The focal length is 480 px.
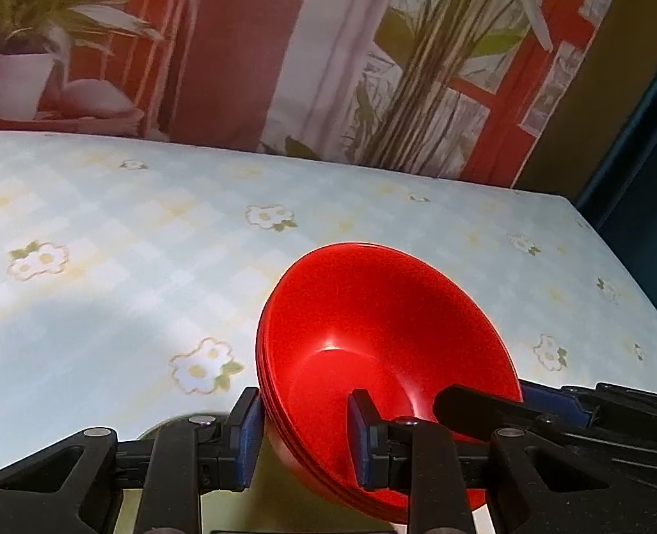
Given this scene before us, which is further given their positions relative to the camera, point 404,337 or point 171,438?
point 404,337

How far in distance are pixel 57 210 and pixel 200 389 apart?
0.200m

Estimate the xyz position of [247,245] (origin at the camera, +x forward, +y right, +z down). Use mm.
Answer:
(394, -68, -18)

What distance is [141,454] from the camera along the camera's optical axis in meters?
0.086

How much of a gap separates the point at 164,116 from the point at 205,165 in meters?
0.115

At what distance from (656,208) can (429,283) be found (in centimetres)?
57.1

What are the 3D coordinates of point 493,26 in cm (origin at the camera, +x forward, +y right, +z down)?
(48.2, 19.5, -28.1)

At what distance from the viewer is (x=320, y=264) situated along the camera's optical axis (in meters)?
0.205

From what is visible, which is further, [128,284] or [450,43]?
[450,43]

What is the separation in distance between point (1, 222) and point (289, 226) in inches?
9.97

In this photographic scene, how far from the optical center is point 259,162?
0.476 m

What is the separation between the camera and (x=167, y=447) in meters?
0.084

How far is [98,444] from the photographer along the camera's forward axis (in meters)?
0.081

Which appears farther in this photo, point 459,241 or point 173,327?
point 459,241

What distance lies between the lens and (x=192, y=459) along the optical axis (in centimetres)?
8.1

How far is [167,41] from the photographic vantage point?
0.438 metres

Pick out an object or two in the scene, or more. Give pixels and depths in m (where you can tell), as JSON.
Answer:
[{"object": "yellow-green plate", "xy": [269, 500]}, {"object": "flowered tablecloth", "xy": [58, 250], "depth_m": 0.327}]

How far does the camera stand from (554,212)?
620mm
